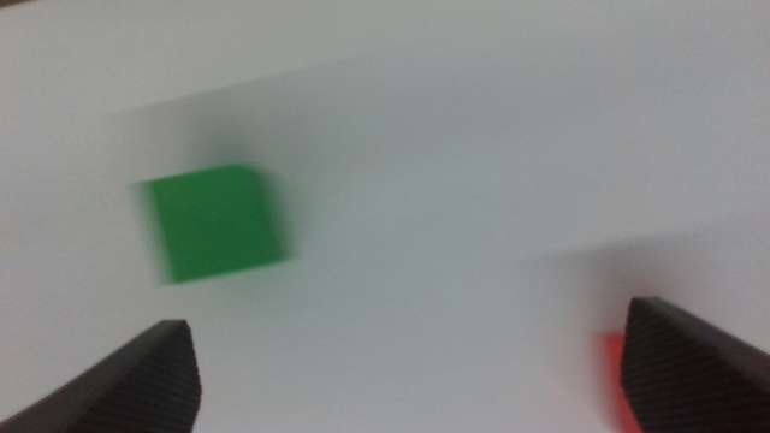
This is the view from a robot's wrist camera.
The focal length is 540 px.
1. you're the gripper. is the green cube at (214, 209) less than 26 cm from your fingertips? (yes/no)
yes
